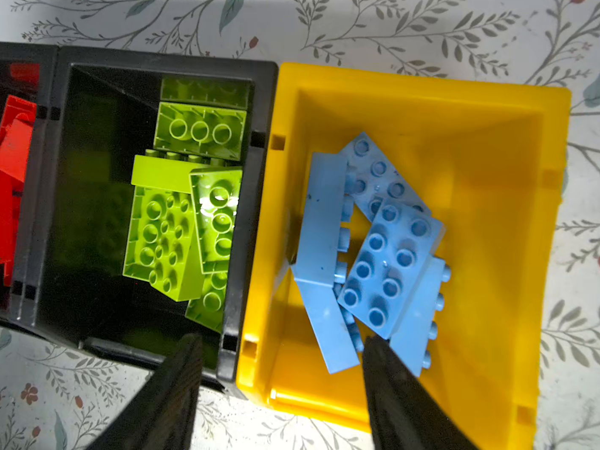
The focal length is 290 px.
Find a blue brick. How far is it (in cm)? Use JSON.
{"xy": [378, 185], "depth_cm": 17.7}
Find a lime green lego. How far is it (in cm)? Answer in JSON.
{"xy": [214, 183], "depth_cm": 17.7}
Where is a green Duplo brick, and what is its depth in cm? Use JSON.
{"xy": [183, 89], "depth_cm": 16.6}
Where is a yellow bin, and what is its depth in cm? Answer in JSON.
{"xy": [474, 165], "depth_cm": 16.4}
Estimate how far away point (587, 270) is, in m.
0.18
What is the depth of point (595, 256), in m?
0.18
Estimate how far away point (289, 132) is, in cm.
13.0
